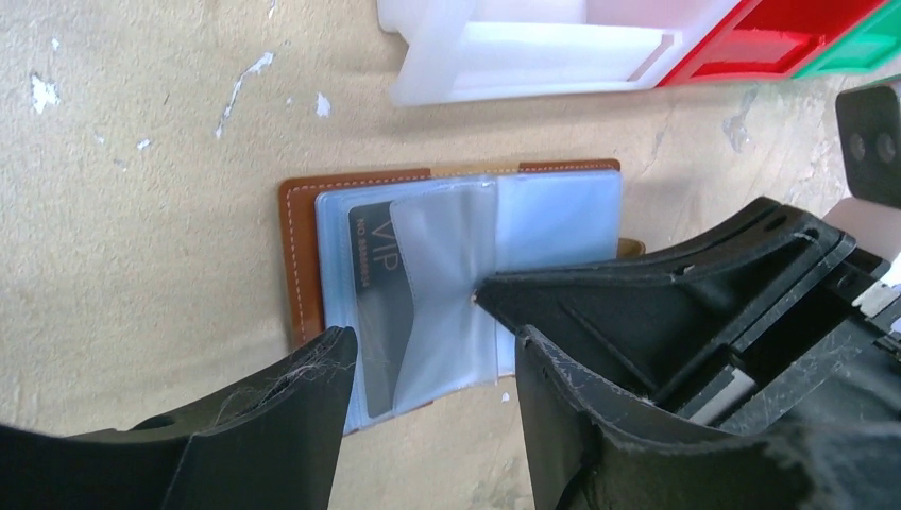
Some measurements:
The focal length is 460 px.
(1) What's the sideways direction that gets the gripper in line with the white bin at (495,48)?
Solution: right
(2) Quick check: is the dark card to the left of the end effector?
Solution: yes
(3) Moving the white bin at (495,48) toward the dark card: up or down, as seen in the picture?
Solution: down
